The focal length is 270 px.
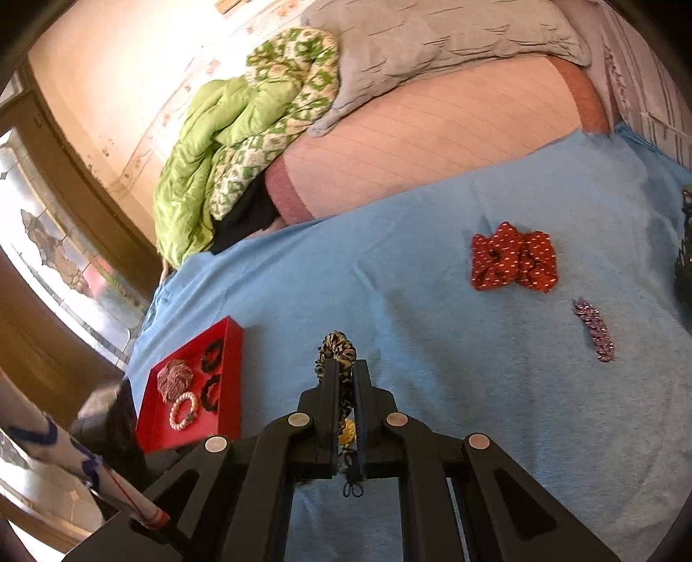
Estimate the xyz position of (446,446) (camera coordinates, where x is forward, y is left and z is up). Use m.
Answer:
(0.067, -0.032, -0.045)

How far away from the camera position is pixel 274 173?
1.784ft

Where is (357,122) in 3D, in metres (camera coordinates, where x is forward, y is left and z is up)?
(0.426, -0.030, 0.336)

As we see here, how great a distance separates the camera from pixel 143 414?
339mm

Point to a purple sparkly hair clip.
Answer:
(595, 330)

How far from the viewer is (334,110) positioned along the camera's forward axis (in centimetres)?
41.5

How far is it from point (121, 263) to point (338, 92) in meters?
1.147

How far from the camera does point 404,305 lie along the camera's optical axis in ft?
0.895

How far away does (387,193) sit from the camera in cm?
48.4

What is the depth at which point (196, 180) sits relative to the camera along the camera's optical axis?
1.981ft

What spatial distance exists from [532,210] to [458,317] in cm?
18.4

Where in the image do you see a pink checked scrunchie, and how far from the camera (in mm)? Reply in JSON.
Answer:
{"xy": [174, 376], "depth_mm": 353}

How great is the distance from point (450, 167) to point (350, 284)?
0.986 feet

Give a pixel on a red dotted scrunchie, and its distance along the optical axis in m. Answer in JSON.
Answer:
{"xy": [512, 261], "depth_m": 0.194}

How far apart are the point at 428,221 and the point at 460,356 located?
215 mm

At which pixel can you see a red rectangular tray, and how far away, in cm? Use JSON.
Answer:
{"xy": [229, 389], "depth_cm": 29.3}

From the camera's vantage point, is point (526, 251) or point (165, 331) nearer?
point (526, 251)

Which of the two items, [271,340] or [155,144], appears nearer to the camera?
[271,340]

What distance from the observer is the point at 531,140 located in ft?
1.074

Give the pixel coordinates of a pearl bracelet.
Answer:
(184, 410)

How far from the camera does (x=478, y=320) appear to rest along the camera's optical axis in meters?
0.214

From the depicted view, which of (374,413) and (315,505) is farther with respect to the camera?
(315,505)
